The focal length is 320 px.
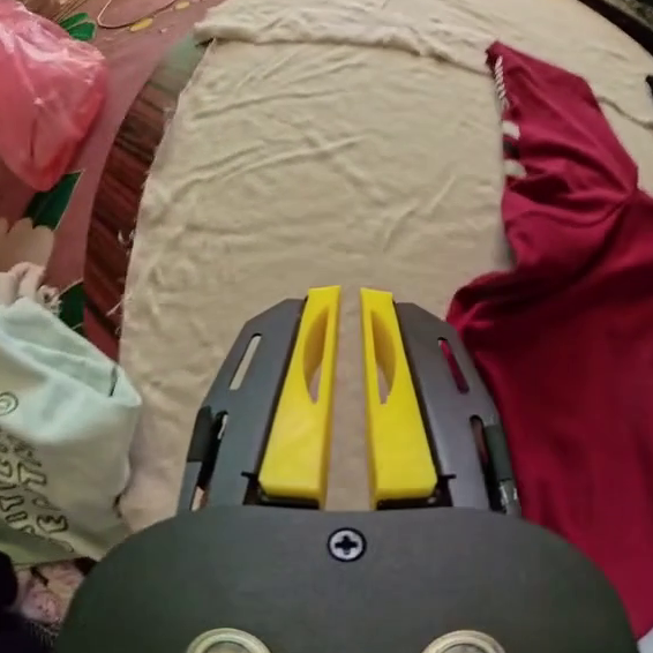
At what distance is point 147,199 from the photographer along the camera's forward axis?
0.251m

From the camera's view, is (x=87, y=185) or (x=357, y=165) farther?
(x=87, y=185)

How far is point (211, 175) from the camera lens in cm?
25.6

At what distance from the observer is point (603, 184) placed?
0.778 ft

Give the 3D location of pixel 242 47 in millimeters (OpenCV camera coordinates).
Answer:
(-107, -324, 287)

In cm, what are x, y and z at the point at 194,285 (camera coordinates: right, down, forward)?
(-10.3, -3.0, 24.0)

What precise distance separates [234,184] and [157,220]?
0.244ft

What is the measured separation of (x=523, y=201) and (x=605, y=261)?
0.099 m

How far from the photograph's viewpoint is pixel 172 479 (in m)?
0.214

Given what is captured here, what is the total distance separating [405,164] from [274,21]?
0.283m

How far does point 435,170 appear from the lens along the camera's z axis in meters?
0.261

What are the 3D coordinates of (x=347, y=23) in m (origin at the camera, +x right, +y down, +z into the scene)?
(0.020, -0.381, 0.296)

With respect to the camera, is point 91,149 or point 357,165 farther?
point 91,149

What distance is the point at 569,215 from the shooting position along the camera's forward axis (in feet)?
0.757

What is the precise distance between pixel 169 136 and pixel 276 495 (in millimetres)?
330

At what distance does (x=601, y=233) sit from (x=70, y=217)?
60.9cm

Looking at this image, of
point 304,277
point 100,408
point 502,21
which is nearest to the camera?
point 100,408

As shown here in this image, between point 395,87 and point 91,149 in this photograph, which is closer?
point 395,87

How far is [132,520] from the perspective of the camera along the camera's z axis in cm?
20.1

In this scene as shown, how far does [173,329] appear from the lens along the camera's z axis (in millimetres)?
234

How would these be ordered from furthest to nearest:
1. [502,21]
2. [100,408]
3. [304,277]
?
[502,21], [304,277], [100,408]

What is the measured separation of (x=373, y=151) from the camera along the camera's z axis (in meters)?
0.262

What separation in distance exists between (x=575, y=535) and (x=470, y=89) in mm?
469
